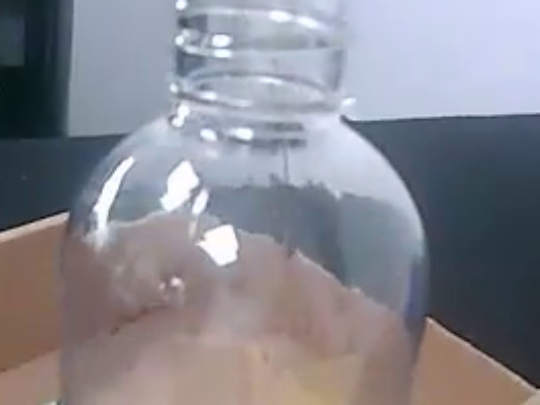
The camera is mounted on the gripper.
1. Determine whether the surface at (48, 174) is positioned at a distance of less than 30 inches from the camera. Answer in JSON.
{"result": true}
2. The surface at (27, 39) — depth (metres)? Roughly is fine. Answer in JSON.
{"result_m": 2.03}
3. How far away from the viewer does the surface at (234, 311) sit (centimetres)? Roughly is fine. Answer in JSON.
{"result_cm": 9}
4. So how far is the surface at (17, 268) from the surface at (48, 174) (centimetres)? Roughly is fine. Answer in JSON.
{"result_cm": 14}
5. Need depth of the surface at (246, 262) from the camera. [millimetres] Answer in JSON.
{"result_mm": 94}
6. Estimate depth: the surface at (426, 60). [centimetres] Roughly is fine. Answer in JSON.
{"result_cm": 111}
